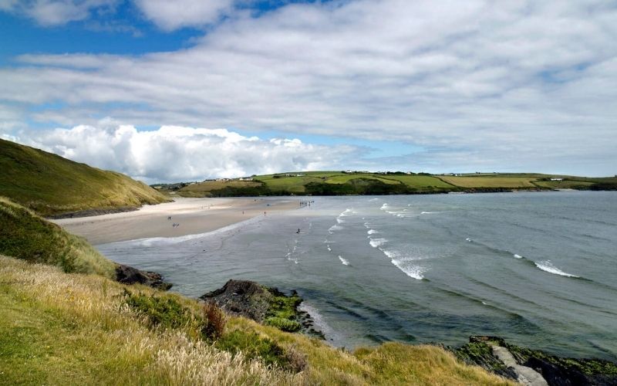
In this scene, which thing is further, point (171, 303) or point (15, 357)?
point (171, 303)

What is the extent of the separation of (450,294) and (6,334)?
29402mm

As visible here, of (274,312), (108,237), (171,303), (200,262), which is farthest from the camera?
(108,237)

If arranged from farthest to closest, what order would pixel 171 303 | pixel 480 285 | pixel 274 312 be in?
pixel 480 285 > pixel 274 312 > pixel 171 303

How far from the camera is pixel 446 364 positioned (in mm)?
15891

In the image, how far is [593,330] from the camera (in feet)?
76.2

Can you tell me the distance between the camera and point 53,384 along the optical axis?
6.27 metres

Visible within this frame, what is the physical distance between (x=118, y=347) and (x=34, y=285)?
278 inches

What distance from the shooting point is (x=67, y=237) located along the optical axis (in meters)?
27.4

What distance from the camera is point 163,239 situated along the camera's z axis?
60.8 meters

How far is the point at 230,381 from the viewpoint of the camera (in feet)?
22.5

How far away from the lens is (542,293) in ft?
101

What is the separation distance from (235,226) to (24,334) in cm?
7225

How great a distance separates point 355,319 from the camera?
25641 millimetres

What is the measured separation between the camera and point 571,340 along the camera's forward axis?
21750 millimetres

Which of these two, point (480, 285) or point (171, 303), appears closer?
point (171, 303)

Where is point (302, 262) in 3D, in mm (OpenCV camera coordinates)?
(-661, 7971, 43781)

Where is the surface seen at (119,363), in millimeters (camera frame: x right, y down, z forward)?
(-3660, 3287, 7410)

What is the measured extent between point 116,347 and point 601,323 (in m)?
28.3

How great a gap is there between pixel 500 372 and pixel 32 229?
95.0 feet

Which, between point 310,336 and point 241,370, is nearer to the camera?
point 241,370

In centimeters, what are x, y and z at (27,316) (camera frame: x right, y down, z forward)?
(-697, 305, 950)

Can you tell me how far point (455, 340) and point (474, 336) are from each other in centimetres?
114
